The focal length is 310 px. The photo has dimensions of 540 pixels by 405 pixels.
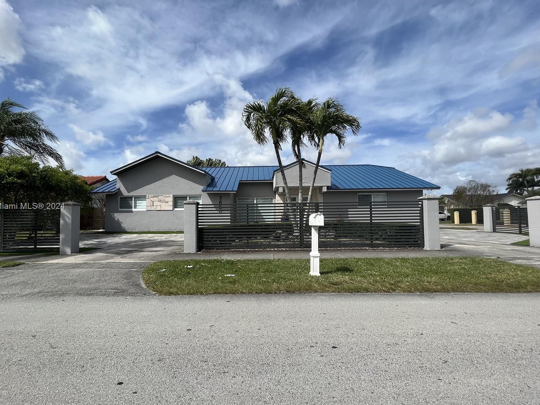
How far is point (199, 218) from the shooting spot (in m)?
11.6

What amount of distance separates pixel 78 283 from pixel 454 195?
6634 centimetres

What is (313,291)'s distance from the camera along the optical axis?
596cm

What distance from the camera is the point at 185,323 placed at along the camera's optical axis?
13.9ft

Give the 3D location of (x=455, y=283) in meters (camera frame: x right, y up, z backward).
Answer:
(3.68, -1.61, -6.38)

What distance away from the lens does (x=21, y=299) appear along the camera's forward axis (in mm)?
5513

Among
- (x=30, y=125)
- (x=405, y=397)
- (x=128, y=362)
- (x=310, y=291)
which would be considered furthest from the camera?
(x=30, y=125)

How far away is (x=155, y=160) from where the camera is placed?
2215cm

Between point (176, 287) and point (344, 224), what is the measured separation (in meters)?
7.91

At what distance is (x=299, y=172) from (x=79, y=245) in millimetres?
10550

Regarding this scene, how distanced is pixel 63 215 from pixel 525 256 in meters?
16.0

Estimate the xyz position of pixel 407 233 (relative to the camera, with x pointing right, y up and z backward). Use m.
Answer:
(5.27, -1.21, -12.28)

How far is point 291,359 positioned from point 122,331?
7.35ft

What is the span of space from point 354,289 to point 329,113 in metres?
10.0

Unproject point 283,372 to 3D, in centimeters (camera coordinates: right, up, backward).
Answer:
(12, -159, -291)

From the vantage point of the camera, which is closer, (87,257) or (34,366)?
(34,366)

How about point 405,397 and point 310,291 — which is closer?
point 405,397

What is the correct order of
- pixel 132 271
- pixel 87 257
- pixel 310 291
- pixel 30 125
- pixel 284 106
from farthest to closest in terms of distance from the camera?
pixel 30 125 → pixel 284 106 → pixel 87 257 → pixel 132 271 → pixel 310 291

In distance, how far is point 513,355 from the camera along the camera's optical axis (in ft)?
11.0

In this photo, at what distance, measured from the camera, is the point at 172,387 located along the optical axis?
2625 millimetres

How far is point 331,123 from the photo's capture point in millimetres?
14358

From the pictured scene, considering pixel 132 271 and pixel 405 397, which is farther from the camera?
pixel 132 271

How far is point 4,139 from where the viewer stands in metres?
18.6
